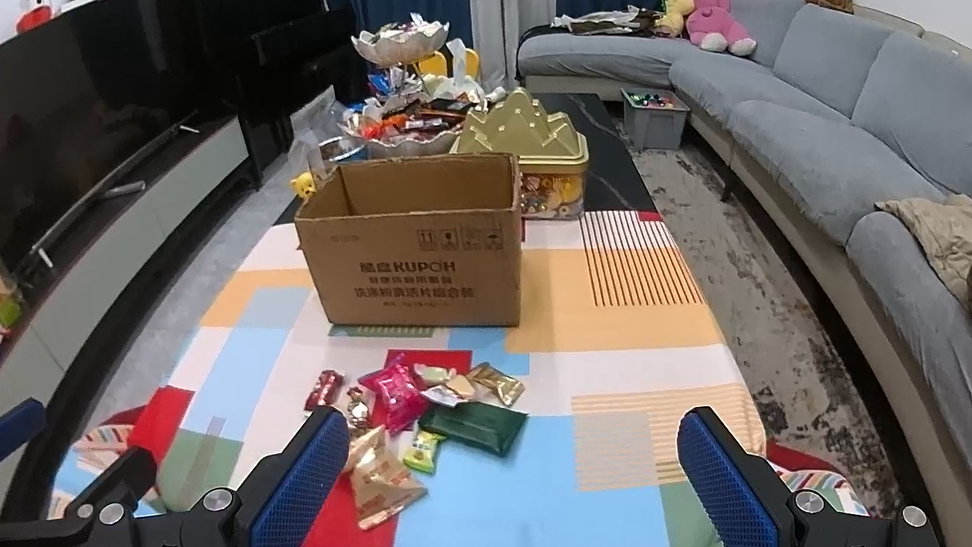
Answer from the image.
Question: depth of the brown cardboard box
Use centimeters.
Answer: 41.0 cm.

Question: how far the yellow bear toy at (x=680, y=5) from the green packet at (x=481, y=426)
Use centimeters.
Answer: 272.6 cm.

Question: Measure the green packet at (x=481, y=426) for me, longest side. Use centimeters.
Answer: 8.4 cm.

